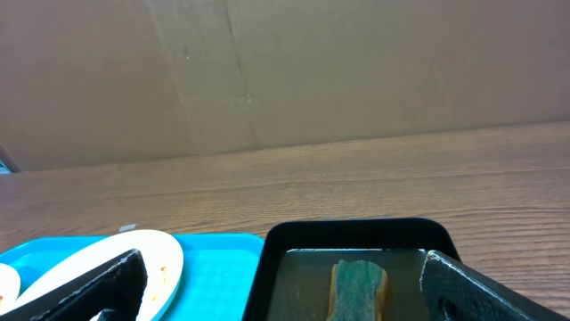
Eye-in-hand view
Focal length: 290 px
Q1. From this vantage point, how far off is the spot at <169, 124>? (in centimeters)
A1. about 66.4 cm

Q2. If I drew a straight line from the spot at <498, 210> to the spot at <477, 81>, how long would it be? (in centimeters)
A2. about 28.5 cm

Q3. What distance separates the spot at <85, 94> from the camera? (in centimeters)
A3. about 66.0 cm

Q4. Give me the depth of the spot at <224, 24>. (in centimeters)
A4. about 54.0 cm

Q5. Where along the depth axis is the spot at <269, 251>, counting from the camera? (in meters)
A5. about 0.324 m

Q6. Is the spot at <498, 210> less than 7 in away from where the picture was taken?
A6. nope

